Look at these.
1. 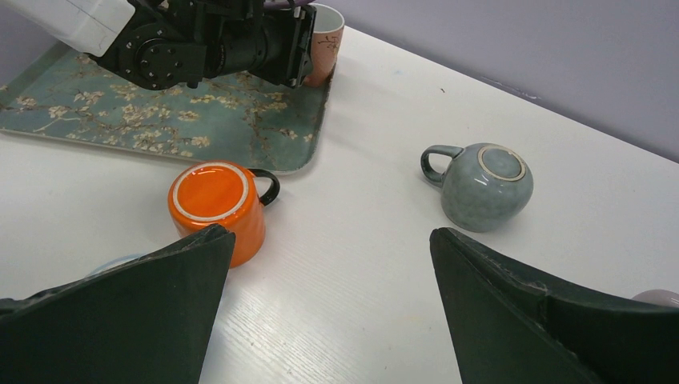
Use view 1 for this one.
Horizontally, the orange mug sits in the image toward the left.
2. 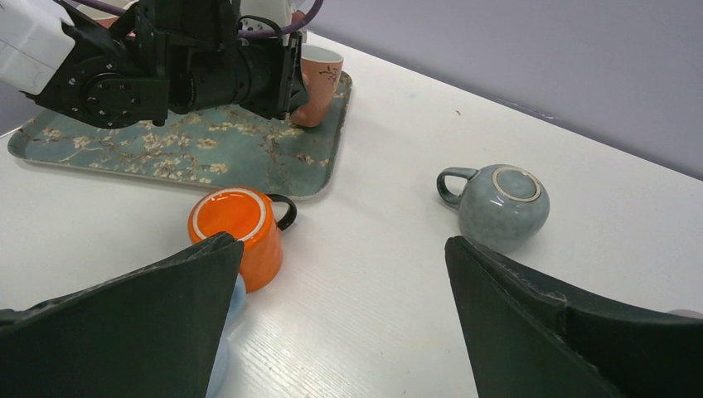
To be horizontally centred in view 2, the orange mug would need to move right.
